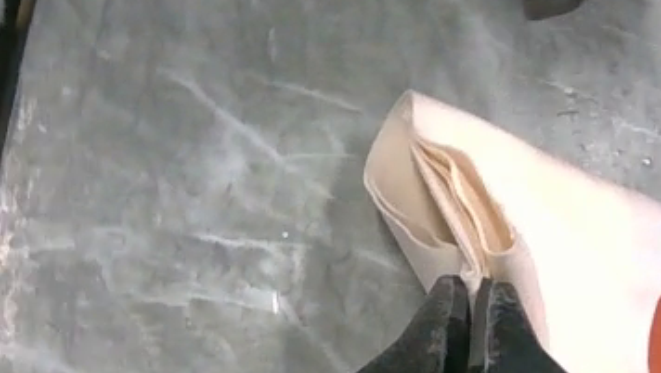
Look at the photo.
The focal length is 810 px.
In the comparison between the spot at column 530, row 295 and the spot at column 500, row 26, the closer to the camera is the spot at column 530, row 295.
The spot at column 505, row 62 has a depth from the camera of 22.1 cm.
Along the camera's viewing axis, the spot at column 225, row 303 is 19.8 cm out.
By my estimate, the spot at column 491, row 93 is 21.8 cm from the camera.
Relative to the camera, the spot at column 392, row 104 sits at a depth of 21.5 cm.
From the lens, the spot at column 381, row 240 is about 20.5 cm away.
